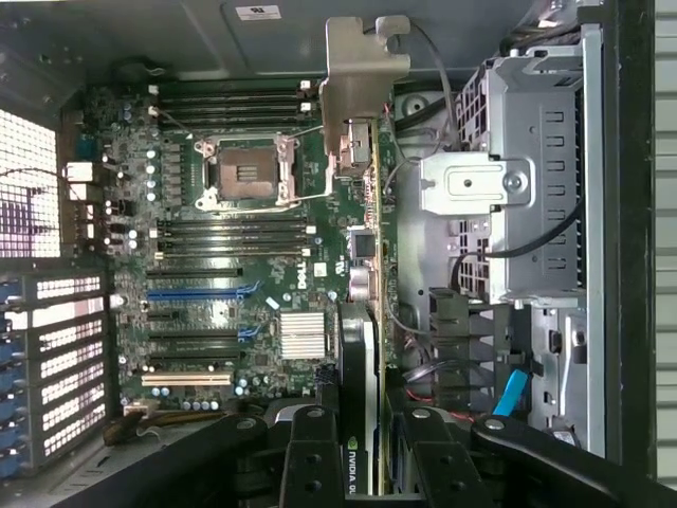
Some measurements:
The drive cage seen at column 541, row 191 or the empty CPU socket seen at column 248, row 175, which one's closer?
The drive cage.
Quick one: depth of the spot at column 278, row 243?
40.3 centimeters.
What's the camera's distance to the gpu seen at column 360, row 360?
13.5 centimeters.
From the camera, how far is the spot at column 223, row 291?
40.4 centimeters.
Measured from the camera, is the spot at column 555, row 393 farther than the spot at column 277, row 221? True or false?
False.
